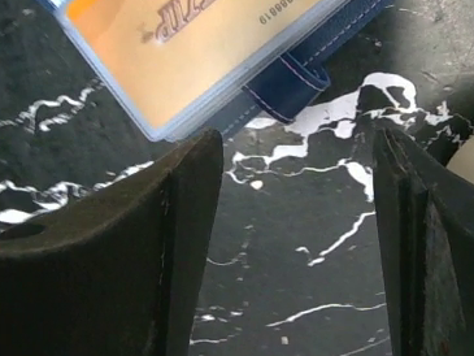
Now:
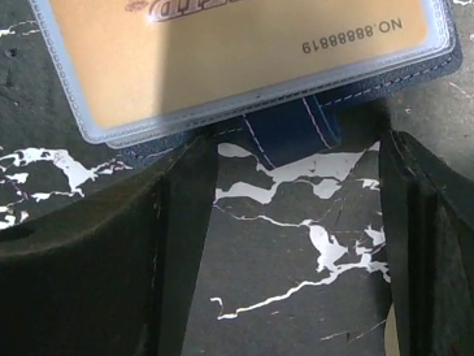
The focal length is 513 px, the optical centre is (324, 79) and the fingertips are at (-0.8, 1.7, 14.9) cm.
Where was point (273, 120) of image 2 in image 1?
[267, 82]
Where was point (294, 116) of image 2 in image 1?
[281, 74]
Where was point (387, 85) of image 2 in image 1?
[349, 28]
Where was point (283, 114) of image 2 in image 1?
[273, 76]
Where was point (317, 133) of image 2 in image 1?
[304, 81]
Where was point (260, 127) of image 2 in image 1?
[262, 92]
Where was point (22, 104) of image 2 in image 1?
[115, 138]
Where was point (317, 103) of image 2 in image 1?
[294, 59]
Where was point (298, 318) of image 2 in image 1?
[373, 248]
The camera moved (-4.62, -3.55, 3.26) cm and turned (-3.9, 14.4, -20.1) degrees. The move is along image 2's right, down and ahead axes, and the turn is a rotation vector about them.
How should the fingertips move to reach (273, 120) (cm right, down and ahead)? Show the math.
Match in image 1: (267, 82)
Lens distortion: small
With the camera's turn undone = (267, 82) rotated by (3.9, -14.4, 20.1) degrees = (141, 2)
Disparity in x = 141 - 273 = -132 px
Pixels from centre = 141 - 324 = -183 px
Depth = (focal length * move right - pixels from centre * move ahead) / disparity = (513 * (-4.62) - (-183) * 3.26) / (-132) = (-2370.06 - (-596.58)) / (-132) = -1773.48 / (-132) = 13.4 cm
Right of the camera = (x - centre x) * depth / focal length = (273 - 324) * 13.4 / 513 = -1.3 cm
Down from the camera = (y - centre y) * depth / focal length = (120 - 79) * 13.4 / 513 = 1.1 cm
Offset = (right, down, depth) - fingertips = (-1.3, 1.1, 13.4) - (-0.8, 1.7, 14.9) = (-0.5, -0.6, -1.5) cm
Between the fingers? maybe
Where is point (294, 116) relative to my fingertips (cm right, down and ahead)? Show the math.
Match in image 1: (281, 74)
Lens distortion: small
With the camera's turn undone = (281, 74) rotated by (3.9, -14.4, 20.1) degrees = (159, 0)
Disparity in x = 159 - 294 = -135 px
Pixels from centre = 159 - 324 = -165 px
Depth = (focal length * move right - pixels from centre * move ahead) / disparity = (513 * (-4.62) - (-165) * 3.26) / (-135) = (-2370.06 - (-537.9)) / (-135) = -1832.16 / (-135) = 13.6 cm
Right of the camera = (x - centre x) * depth / focal length = (294 - 324) * 13.6 / 513 = -0.8 cm
Down from the camera = (y - centre y) * depth / focal length = (116 - 79) * 13.6 / 513 = 1.0 cm
Offset = (right, down, depth) - fingertips = (-0.8, 1.0, 13.6) - (-0.8, 1.7, 14.9) = (0.0, -0.7, -1.3) cm
Between the fingers? maybe
